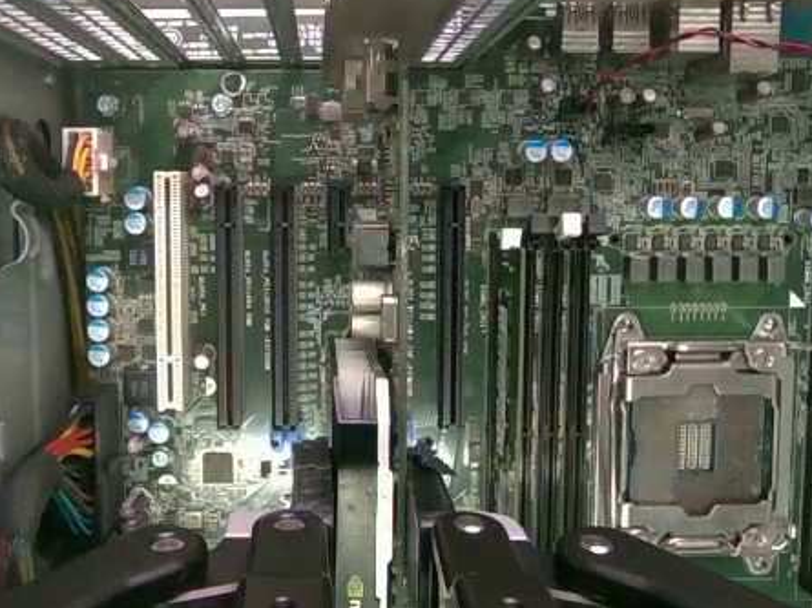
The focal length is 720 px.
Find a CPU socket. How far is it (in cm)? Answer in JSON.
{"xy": [692, 455], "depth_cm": 27.1}
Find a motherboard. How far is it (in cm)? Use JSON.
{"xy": [635, 263], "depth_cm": 26.3}
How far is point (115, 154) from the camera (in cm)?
26.3
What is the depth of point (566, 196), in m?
0.264
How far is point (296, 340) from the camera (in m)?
0.268
